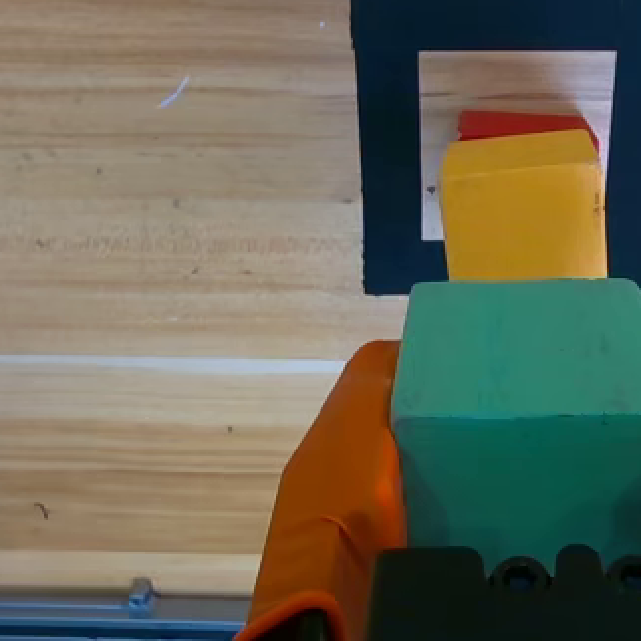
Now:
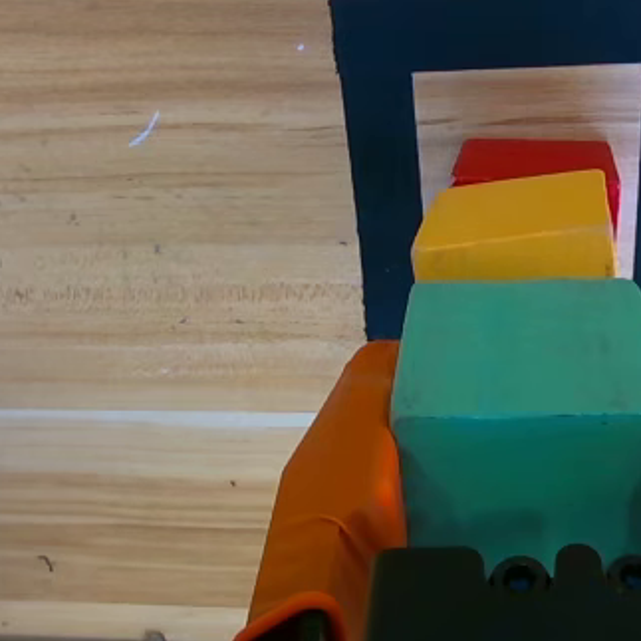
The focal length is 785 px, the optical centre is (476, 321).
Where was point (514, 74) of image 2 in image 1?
[506, 56]
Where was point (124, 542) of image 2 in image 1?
[119, 488]
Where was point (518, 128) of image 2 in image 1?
[508, 102]
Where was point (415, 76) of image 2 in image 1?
[421, 54]
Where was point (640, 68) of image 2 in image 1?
[612, 55]
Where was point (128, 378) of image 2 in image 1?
[137, 325]
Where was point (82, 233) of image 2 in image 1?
[106, 186]
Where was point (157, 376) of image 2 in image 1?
[166, 323]
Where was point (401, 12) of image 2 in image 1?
out of view
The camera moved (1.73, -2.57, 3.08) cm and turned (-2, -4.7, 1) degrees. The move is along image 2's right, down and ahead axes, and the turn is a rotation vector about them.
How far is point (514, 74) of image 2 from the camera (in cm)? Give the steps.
Same point in image 1: (506, 56)
Lens distortion: small
With the camera's turn undone = (506, 56) rotated by (2, 4.7, -1) degrees = (567, 22)
Parallax in x = 567 - 514 = 53 px
Pixels from centre = 567 - 476 = 91 px
Depth = (focal length * move right - pixels from centre * move ahead) / parallax = (785 * 1.73 - 91 * 3.08) / 53 = (1358.05 - 280.28) / 53 = 1077.77 / 53 = 20.3 cm
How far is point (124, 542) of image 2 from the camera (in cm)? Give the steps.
Same point in image 1: (119, 488)
Lens distortion: small
With the camera's turn undone = (119, 488) rotated by (2, 4.7, -1) degrees = (199, 460)
Parallax in y = 460 - 542 = -82 px
Pixels from centre = 460 - 321 = 139 px
Depth = (focal length * move down - pixels from centre * move ahead) / parallax = (785 * (-2.57) - 139 * 3.08) / (-82) = (-2017.45 - 428.12) / (-82) = -2445.57 / (-82) = 29.8 cm
